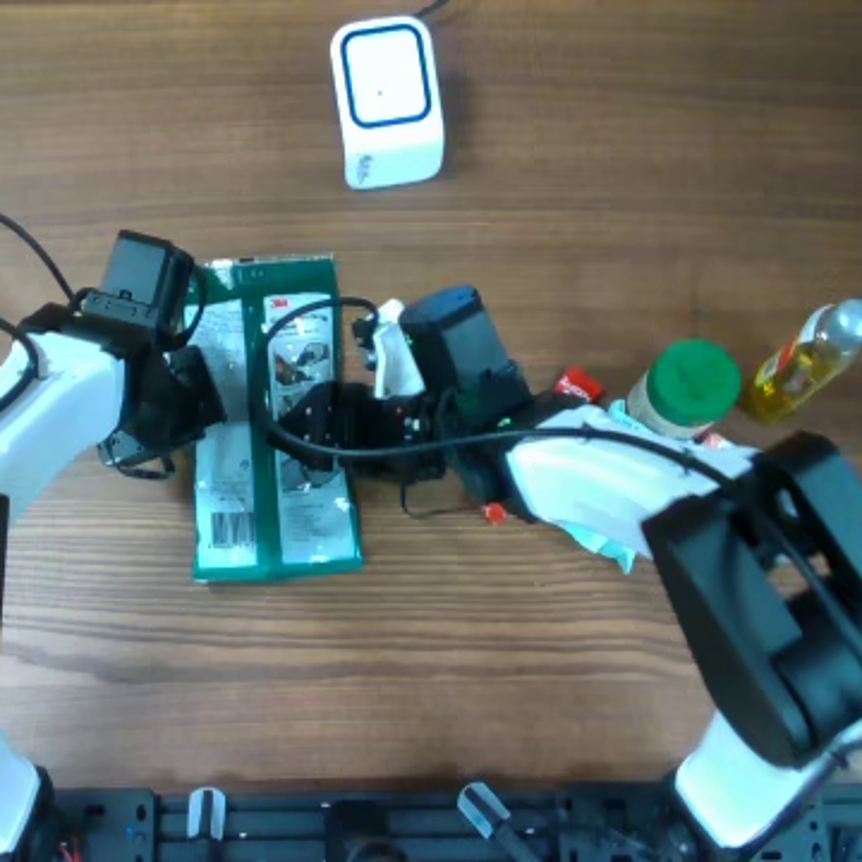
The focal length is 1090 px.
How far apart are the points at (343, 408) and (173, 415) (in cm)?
12.6
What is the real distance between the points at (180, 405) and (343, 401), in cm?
12.1
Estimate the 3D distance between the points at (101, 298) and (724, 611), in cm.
43.7
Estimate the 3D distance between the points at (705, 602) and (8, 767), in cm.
41.1
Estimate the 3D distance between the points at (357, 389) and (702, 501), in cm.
35.5
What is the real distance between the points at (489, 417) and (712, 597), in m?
0.282
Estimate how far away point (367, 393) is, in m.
0.819
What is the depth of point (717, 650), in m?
0.487
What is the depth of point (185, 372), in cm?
83.8
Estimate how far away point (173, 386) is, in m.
0.796
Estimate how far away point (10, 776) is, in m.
0.655
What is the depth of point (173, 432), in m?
0.827
